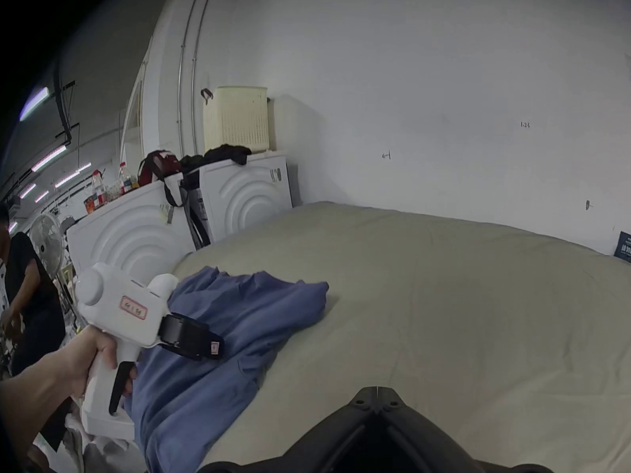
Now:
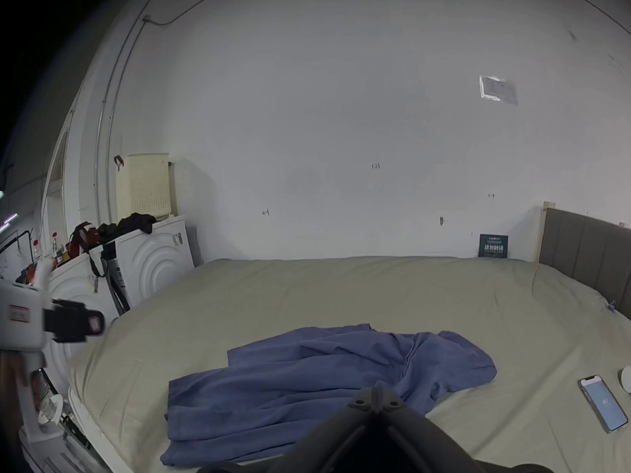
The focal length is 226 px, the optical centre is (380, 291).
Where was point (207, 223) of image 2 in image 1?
[311, 162]
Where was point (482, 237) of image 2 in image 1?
[622, 235]
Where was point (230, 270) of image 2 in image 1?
[339, 214]
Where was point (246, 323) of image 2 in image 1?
[377, 283]
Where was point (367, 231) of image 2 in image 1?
[507, 197]
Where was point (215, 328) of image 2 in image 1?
[329, 283]
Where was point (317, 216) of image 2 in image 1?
[450, 169]
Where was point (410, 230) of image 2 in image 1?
[553, 207]
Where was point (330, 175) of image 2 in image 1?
[471, 125]
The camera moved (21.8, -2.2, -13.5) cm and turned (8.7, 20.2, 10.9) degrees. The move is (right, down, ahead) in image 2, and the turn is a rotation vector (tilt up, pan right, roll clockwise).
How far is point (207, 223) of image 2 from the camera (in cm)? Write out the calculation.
Same point in image 1: (311, 162)
Lens distortion: too large to triangulate
Estimated depth: about 116.6 cm
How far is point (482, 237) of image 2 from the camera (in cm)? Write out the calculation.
Same point in image 1: (622, 235)
Lens distortion: too large to triangulate
Estimated depth: about 112.2 cm
